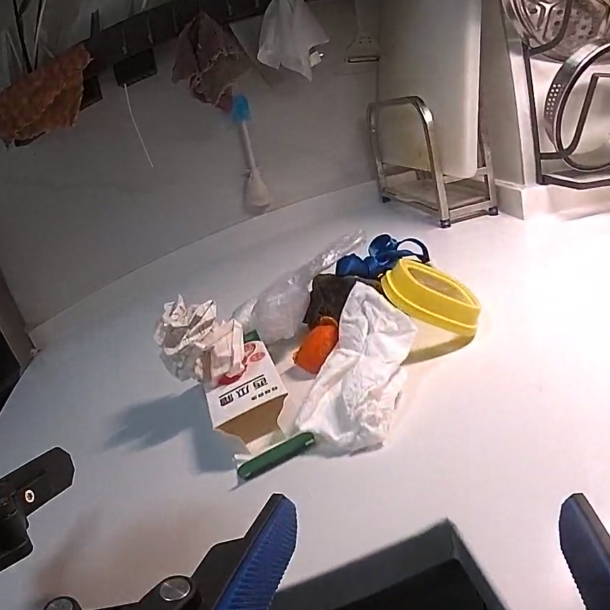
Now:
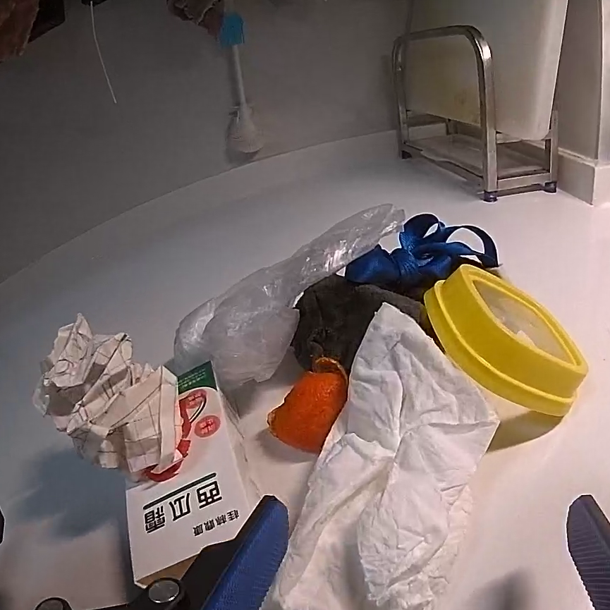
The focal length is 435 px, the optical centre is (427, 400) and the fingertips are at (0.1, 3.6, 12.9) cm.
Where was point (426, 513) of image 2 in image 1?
[377, 371]
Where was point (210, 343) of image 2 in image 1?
[257, 314]
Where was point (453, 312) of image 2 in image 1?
[395, 283]
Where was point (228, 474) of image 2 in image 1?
[271, 373]
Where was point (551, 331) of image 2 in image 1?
[457, 289]
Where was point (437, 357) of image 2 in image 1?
[385, 304]
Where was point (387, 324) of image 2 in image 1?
[358, 291]
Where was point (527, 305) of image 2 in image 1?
[442, 278]
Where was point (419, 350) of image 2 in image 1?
[375, 301]
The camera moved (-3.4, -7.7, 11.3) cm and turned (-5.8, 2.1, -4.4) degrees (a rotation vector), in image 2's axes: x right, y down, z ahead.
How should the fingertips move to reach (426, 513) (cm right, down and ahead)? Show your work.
Match in image 1: (377, 371)
Lens distortion: small
With the camera's turn undone = (377, 371) rotated by (5.8, -2.1, 4.4) degrees = (364, 322)
Shift in y = 322 - 513 = -191 px
Pixels from centre = 322 - 400 = -78 px
Depth = (focal length * move down - pixels from centre * move ahead) / shift = (435 * (-7.7) - (-78) * 11.3) / (-191) = (-3349.5 - (-881.4)) / (-191) = -2468.1 / (-191) = 12.9 cm
Right of the camera = (x - centre x) * depth / focal length = (426 - 427) * 12.9 / 435 = 0.0 cm
Down from the camera = (y - centre y) * depth / focal length = (513 - 400) * 12.9 / 435 = 3.4 cm
Offset = (right, down, depth) - fingertips = (0.0, 3.4, 12.9) - (0.1, 3.6, 12.9) = (-0.1, -0.2, 0.0) cm
Between the fingers? yes
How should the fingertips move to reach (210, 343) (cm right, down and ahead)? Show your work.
Match in image 1: (257, 314)
Lens distortion: too large to triangulate
Estimated depth: about 17.3 cm
Right of the camera: about -9.6 cm
Down from the camera: about -2.5 cm
Offset = (right, down, depth) - fingertips = (-9.6, -2.5, 17.3) - (0.1, 3.6, 12.9) = (-9.7, -6.1, 4.4) cm
Between the fingers? no
